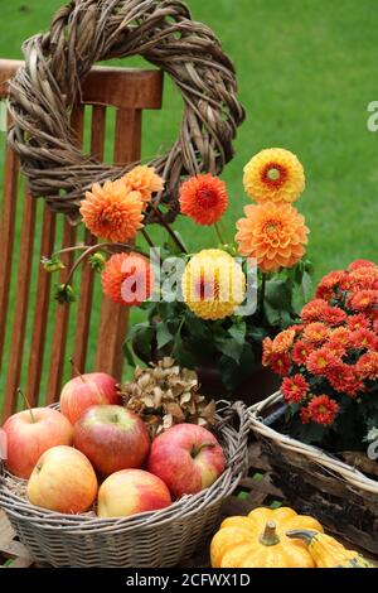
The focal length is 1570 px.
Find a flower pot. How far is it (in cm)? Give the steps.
Location: (243, 390)
Endpoints: (199, 381), (277, 386)
Size in the image = √((277 - 199)² + (386 - 381)²) = 78 px
Actual size ≈ 9.6 cm
Distance = focal length × actual size / size in the image = 1570 × 9.6 / 78 = 193.2 cm
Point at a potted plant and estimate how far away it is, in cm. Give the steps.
Location: (206, 278)
Endpoints: (82, 205), (296, 318)
Size in the image = √((296 - 82)² + (318 - 205)²) = 242 px
Actual size ≈ 28.5 cm
Distance = focal length × actual size / size in the image = 1570 × 28.5 / 242 = 184.9 cm
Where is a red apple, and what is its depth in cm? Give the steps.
Location: (187, 458)
Endpoints: (150, 456), (224, 462)
Size in the image = √((224 - 150)² + (462 - 456)²) = 74 px
Actual size ≈ 8.0 cm
Distance = focal length × actual size / size in the image = 1570 × 8.0 / 74 = 169.7 cm
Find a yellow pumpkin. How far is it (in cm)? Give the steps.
Location: (262, 540)
Endpoints: (211, 546), (321, 530)
Size in the image = √((321 - 211)² + (546 - 530)²) = 111 px
Actual size ≈ 11.5 cm
Distance = focal length × actual size / size in the image = 1570 × 11.5 / 111 = 162.7 cm
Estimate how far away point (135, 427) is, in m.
1.706
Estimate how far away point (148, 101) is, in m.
2.093
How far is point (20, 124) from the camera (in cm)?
200.4
